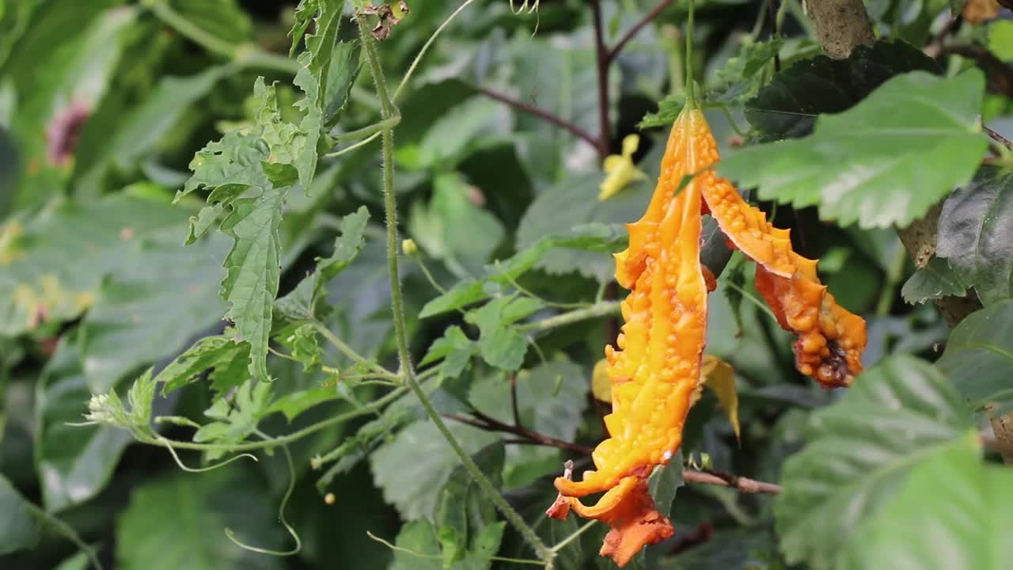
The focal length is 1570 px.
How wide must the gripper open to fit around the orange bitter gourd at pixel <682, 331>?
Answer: 5.8 cm
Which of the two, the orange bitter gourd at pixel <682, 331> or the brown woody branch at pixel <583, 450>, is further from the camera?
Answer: the brown woody branch
